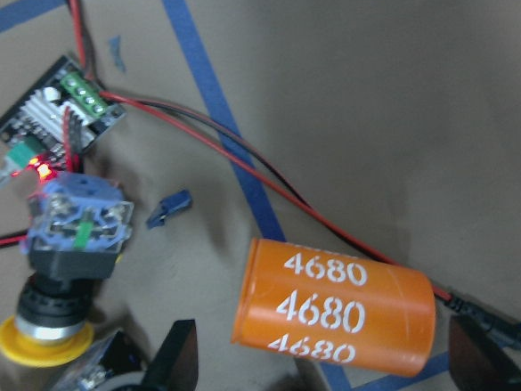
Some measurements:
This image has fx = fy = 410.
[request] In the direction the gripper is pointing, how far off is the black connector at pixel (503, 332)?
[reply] 45 mm.
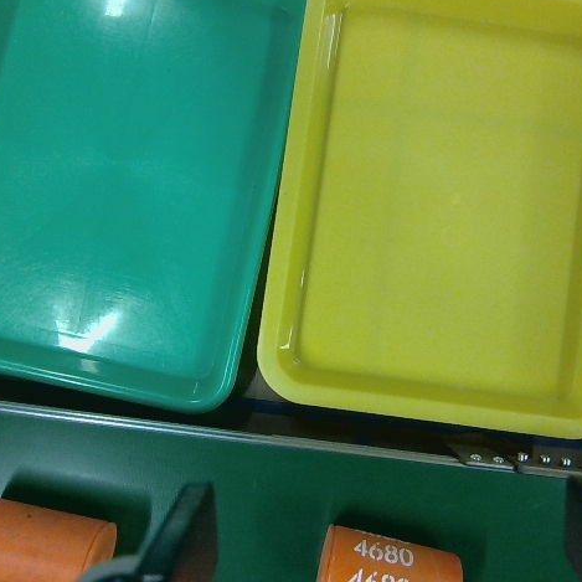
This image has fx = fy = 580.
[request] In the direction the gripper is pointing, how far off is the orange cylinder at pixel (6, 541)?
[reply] 167 mm.
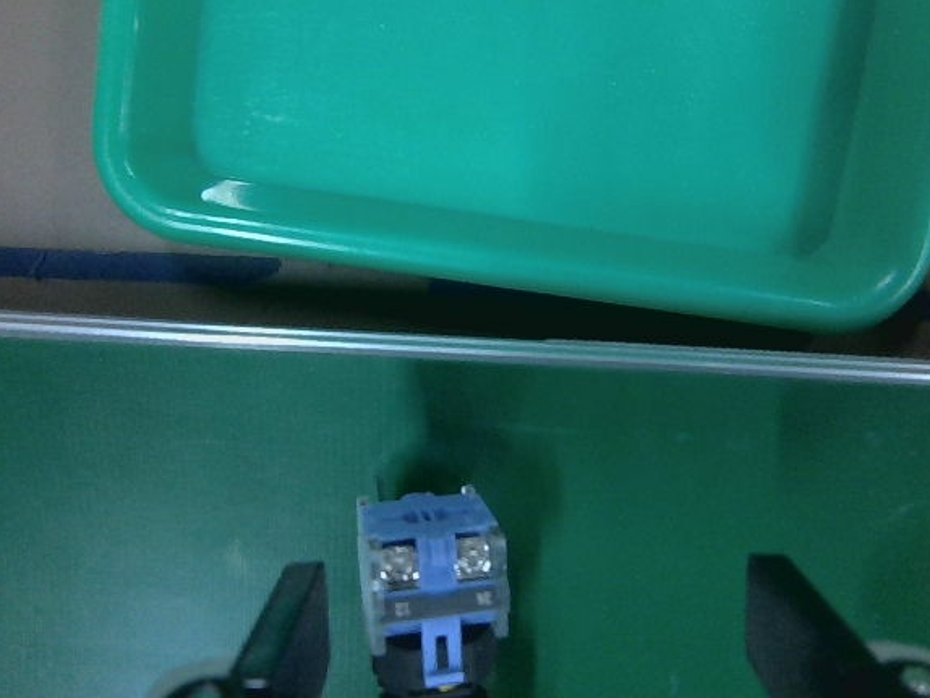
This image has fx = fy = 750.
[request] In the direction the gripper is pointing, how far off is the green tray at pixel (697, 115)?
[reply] 94 mm.
